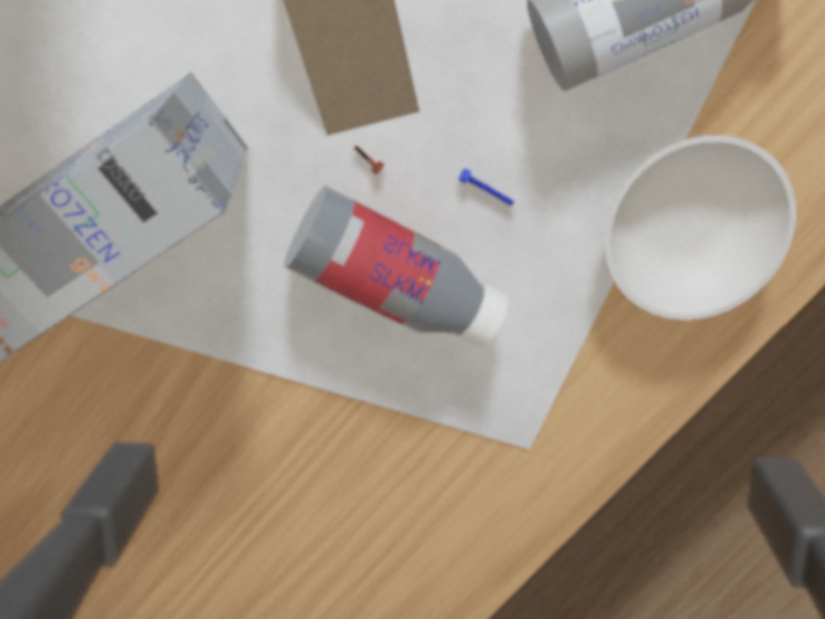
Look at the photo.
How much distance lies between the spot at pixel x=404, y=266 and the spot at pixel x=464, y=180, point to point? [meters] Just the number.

0.057

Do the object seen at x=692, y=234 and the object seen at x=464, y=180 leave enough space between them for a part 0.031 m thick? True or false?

True.

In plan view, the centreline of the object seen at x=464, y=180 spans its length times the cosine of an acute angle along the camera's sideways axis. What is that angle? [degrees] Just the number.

31

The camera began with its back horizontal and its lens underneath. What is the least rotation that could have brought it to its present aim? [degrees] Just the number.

26

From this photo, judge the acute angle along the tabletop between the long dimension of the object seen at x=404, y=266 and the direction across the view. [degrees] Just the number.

30

